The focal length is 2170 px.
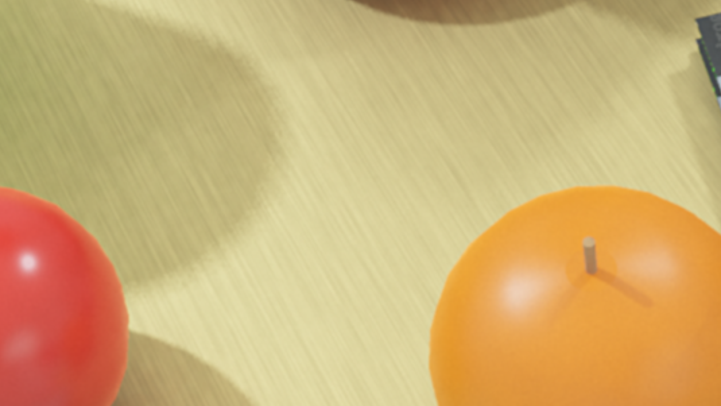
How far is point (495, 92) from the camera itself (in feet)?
1.837

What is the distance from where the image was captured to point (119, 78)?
1.902ft

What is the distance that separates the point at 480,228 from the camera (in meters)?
0.536

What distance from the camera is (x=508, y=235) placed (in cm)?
45.8

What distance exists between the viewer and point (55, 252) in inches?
18.93

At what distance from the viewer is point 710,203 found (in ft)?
1.743
